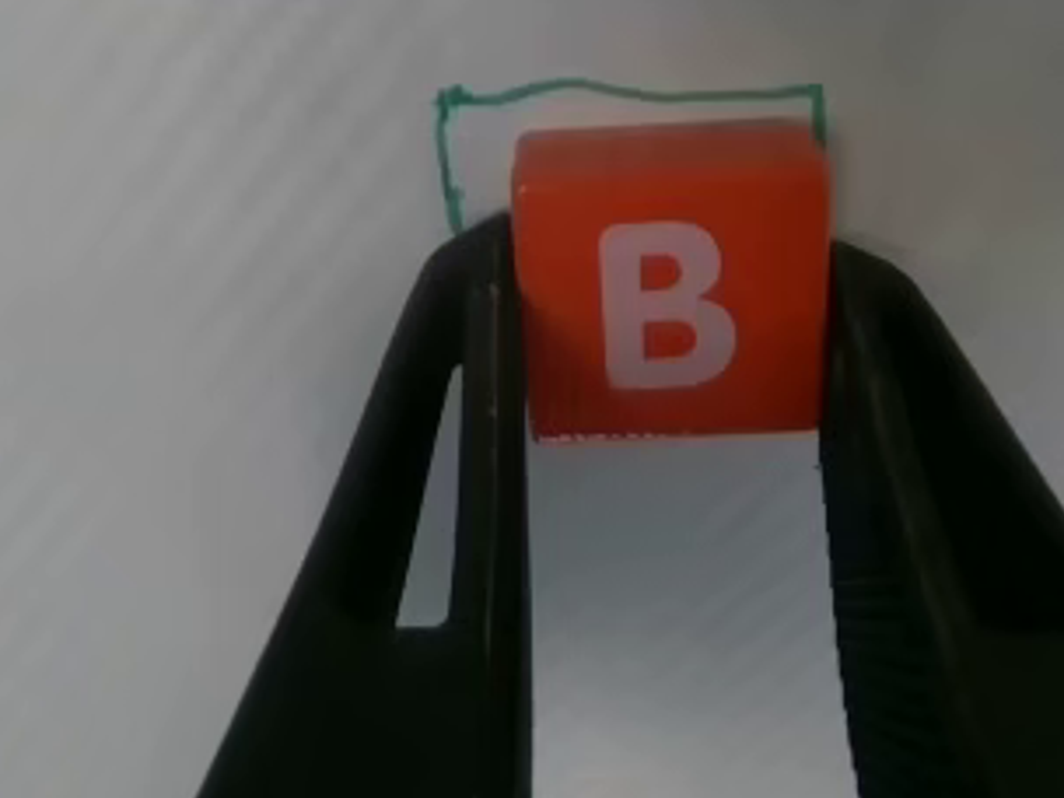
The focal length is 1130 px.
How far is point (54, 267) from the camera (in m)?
0.12
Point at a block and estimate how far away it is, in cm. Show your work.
Location: (673, 215)
Edges: (518, 285), (826, 275)
Size in the image = √((826 − 518)² + (285 − 275)²) = 308 px
True size ≈ 2.9 cm
Distance from the camera = focal length × true size ÷ size in the image = 1130 × 2.9 ÷ 308 = 10.6 cm
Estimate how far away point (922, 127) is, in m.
0.12
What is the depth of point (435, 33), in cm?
11.3
